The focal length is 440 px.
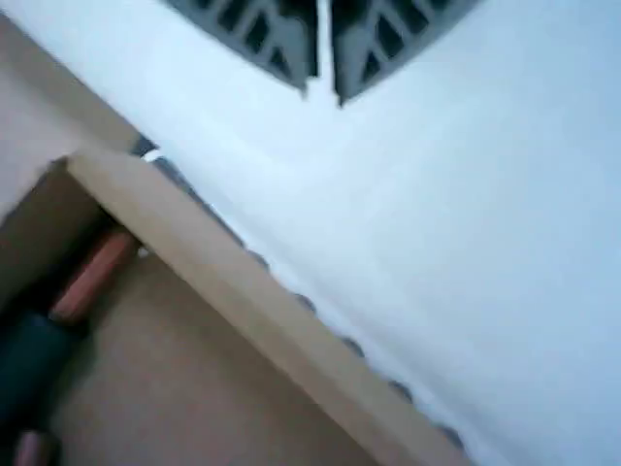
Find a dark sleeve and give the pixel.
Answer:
(45, 355)

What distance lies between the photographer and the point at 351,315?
0.824 feet

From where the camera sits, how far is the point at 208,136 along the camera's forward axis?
0.243 metres
